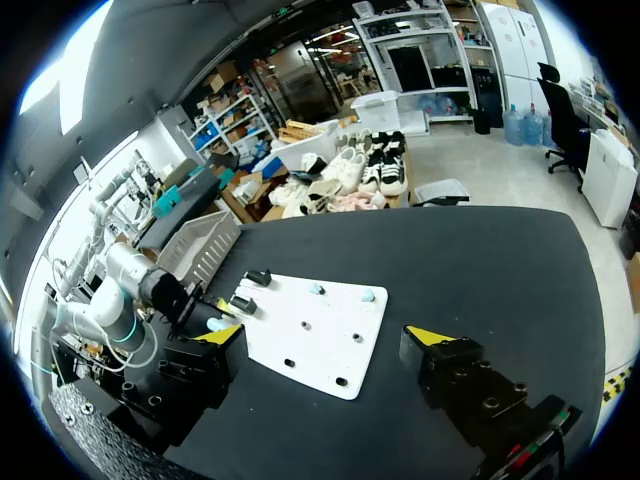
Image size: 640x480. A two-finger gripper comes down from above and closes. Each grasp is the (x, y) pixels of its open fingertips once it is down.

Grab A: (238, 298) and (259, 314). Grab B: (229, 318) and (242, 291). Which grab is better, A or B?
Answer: A

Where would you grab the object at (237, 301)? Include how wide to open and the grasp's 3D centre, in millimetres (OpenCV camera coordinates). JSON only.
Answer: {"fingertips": [[241, 318], [252, 296]], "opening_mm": 47, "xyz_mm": [-142, 103, 357]}

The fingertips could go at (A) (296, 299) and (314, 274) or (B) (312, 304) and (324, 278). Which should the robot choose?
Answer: B

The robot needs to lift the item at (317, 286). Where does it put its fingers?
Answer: [[314, 300], [323, 282]]

